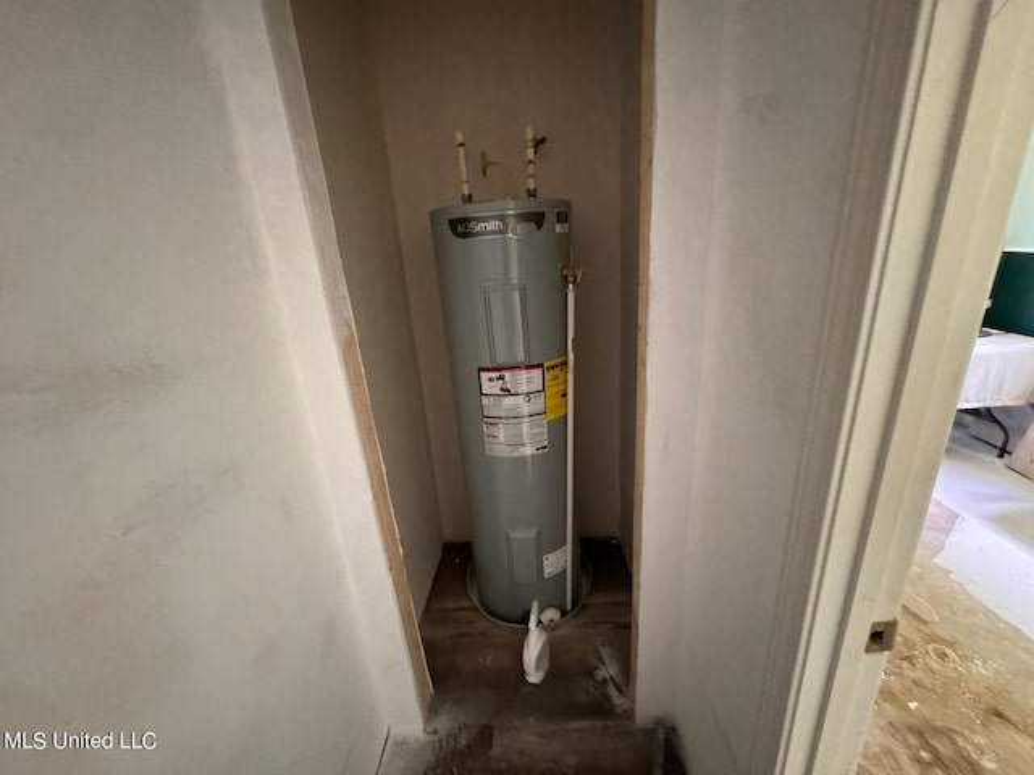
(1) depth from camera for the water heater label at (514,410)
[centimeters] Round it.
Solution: 188 cm
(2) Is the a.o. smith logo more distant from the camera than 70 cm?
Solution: yep
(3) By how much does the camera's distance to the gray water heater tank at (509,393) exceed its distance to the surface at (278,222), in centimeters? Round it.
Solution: 60 cm
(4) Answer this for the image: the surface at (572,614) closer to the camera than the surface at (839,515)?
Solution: nope
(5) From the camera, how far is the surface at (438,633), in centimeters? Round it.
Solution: 223 cm
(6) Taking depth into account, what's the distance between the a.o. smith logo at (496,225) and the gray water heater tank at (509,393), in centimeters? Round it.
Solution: 57 cm
